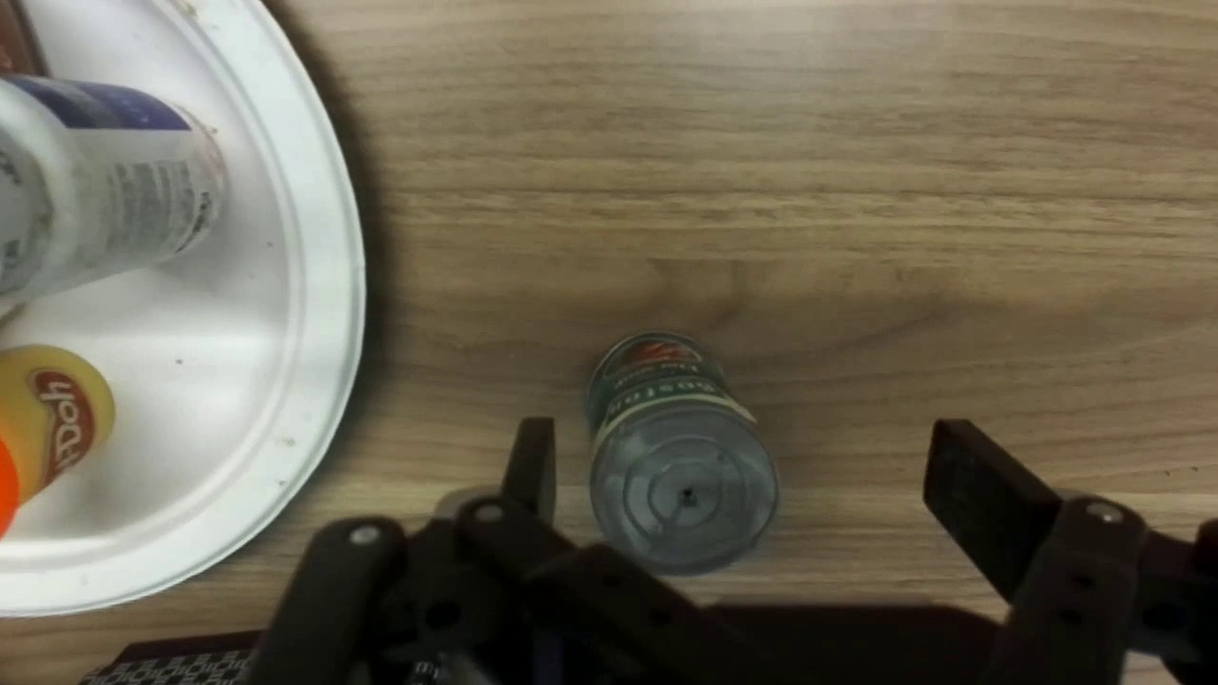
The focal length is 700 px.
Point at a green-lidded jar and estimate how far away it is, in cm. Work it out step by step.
Position in the image: (682, 467)
Endpoints: (591, 485), (754, 420)
Apparent size = √((754 - 591)² + (485 - 420)²) = 175 px
Physical size ≈ 4.1 cm
Distance from the camera = focal length × physical size / apparent size = 700 × 4.1 / 175 = 16.4 cm
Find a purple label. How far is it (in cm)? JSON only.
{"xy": [90, 106], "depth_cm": 15.1}
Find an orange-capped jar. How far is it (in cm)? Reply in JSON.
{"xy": [57, 401], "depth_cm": 19.0}
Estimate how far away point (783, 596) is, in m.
0.250
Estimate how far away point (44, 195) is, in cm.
13.1
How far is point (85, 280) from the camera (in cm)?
15.3
